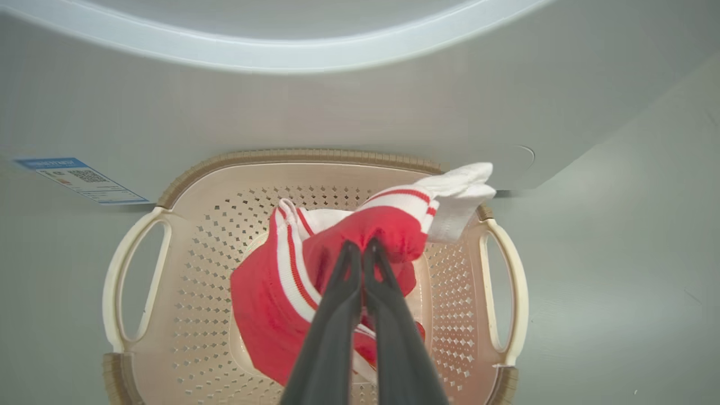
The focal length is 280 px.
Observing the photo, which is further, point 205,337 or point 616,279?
point 616,279

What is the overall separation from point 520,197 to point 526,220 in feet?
0.091

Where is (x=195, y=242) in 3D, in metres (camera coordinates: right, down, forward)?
(-0.129, 0.022, 0.213)

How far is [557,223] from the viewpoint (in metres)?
0.326

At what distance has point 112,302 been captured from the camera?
0.510ft

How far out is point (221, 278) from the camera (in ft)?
0.738

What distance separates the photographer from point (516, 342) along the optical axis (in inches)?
6.03

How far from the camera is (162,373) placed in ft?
0.615

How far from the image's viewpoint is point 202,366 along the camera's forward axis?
207mm

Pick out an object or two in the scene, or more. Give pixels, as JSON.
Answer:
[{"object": "basket", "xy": [303, 156]}, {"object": "clothes", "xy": [269, 297]}]

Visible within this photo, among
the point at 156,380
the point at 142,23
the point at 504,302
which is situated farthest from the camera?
the point at 504,302

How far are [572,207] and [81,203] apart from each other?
0.604 meters

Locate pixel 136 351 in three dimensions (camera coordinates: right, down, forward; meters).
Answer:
(-0.150, 0.091, 0.177)

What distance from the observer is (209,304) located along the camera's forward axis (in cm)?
21.8

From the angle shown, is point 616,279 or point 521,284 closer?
point 521,284

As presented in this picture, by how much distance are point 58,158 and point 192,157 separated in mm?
109

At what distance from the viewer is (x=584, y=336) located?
29.4cm

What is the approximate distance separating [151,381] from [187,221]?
0.371 feet
